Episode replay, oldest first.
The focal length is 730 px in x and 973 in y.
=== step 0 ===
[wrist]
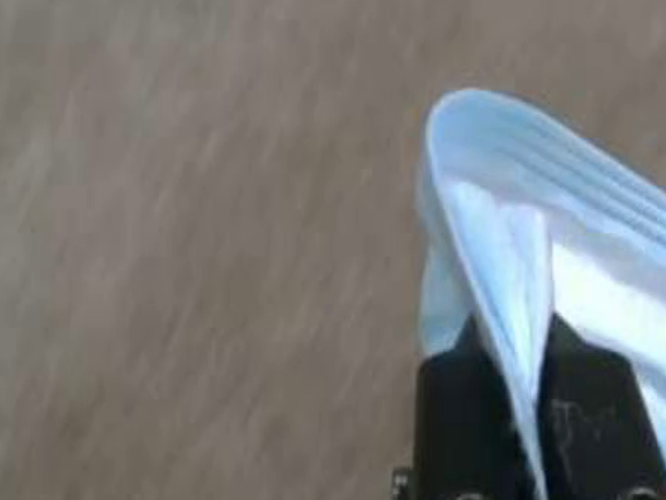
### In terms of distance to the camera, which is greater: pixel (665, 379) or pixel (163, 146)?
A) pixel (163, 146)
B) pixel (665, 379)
A

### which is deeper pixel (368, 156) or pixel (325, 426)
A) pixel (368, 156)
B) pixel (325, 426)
A

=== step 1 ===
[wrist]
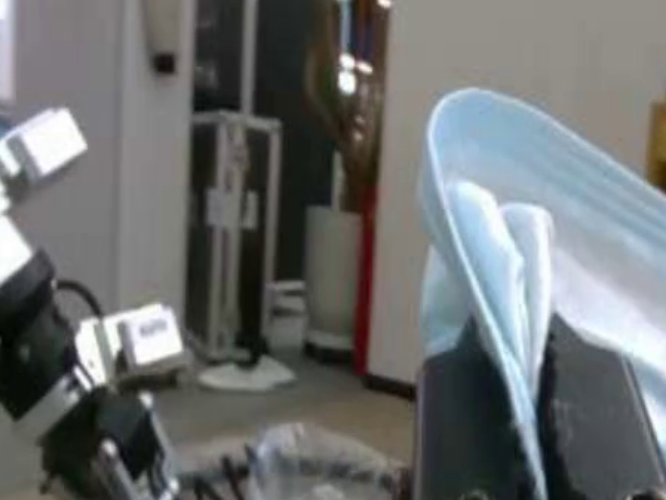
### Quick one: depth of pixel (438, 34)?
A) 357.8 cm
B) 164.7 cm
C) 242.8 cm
C

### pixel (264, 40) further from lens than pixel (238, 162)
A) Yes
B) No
A

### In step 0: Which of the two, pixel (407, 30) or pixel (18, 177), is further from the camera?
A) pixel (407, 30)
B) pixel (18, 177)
A

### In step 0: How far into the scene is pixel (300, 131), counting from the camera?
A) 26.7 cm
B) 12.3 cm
A

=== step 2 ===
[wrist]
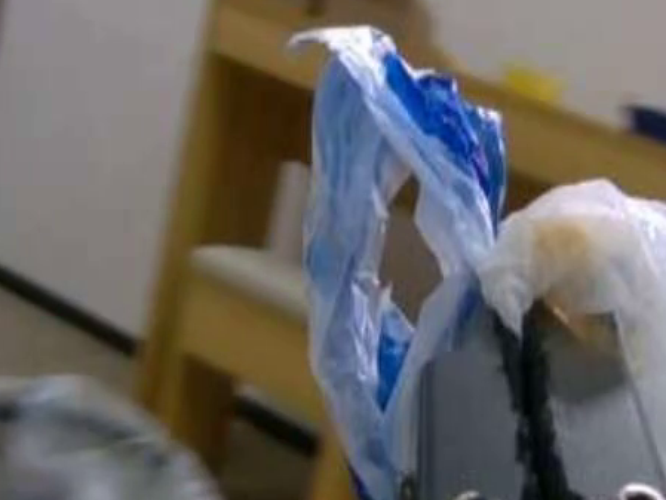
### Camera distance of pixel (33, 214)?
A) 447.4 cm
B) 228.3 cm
B

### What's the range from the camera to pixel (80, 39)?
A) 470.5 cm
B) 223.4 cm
B

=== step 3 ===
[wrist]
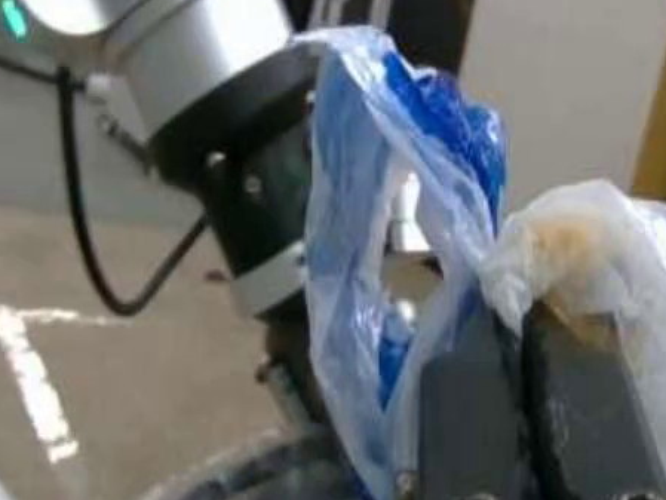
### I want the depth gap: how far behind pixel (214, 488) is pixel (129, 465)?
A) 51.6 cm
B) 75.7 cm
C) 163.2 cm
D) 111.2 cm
B

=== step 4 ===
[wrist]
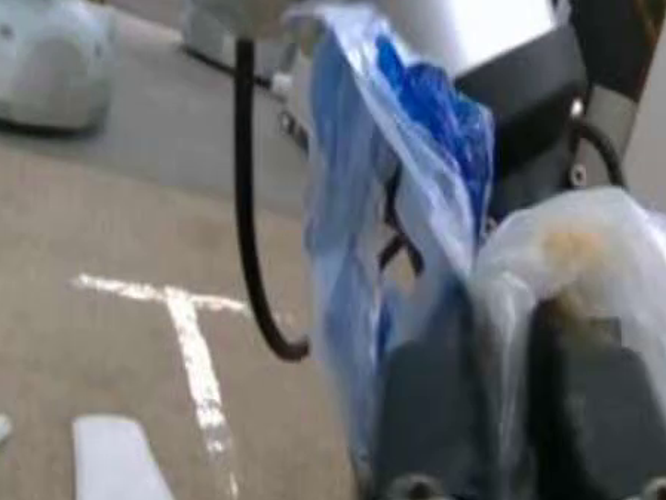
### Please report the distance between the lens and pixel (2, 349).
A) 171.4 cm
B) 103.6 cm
B

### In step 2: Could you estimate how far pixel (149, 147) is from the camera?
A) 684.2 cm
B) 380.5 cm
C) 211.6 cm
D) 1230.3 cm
C

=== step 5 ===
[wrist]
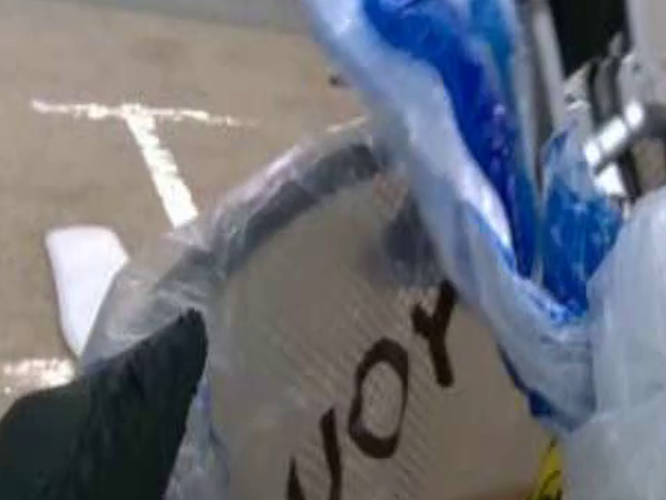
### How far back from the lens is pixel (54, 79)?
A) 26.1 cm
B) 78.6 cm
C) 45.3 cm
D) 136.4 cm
D

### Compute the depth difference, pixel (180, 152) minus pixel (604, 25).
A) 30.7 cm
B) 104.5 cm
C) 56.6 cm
B

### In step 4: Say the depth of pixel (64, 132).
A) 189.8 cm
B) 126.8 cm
A

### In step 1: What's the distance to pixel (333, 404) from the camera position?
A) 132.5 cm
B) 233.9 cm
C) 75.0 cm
B

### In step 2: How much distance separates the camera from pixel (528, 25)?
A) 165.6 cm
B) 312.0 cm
A

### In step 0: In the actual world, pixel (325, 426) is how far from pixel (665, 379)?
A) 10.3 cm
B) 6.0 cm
A

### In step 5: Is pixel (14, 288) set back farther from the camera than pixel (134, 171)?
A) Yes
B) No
B

